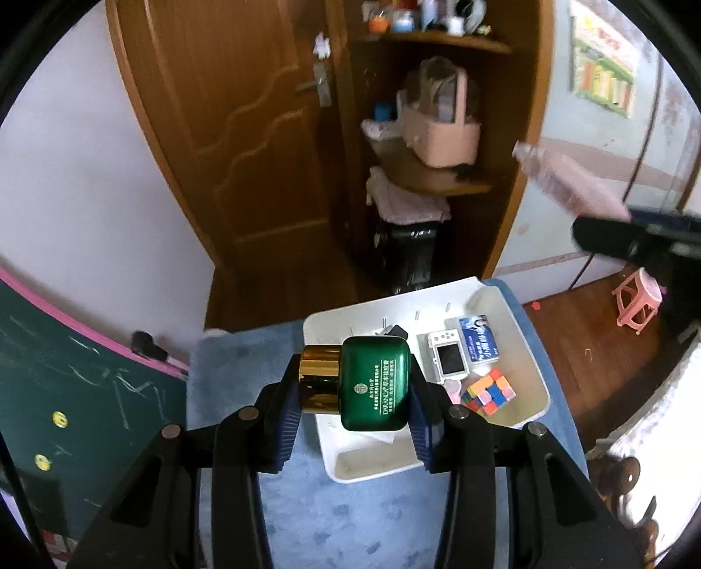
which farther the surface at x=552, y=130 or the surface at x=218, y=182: The surface at x=218, y=182.
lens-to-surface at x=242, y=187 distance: 1113 mm.
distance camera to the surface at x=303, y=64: 720 mm.
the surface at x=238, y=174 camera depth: 1055 mm.
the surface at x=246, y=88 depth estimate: 751 mm.
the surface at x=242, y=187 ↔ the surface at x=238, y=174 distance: 73 mm.
